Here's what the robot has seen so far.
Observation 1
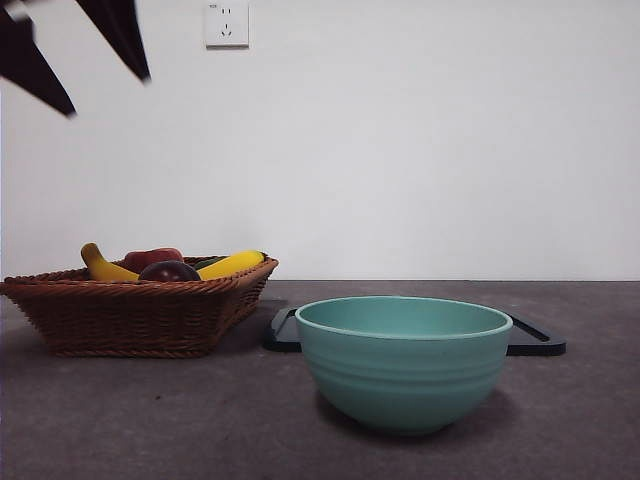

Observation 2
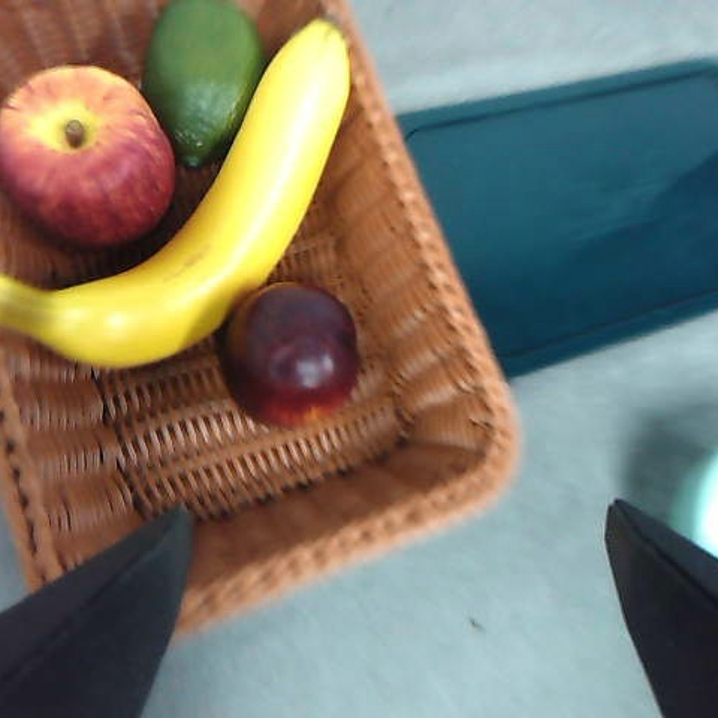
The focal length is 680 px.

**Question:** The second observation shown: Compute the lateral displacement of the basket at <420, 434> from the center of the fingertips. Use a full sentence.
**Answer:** Laterally, the basket at <420, 434> lies away from the gripper tips by 8 millimeters right.

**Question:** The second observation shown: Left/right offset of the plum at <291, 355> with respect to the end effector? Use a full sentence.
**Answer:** Laterally, the plum at <291, 355> lies away from the gripper tips by 46 millimeters left.

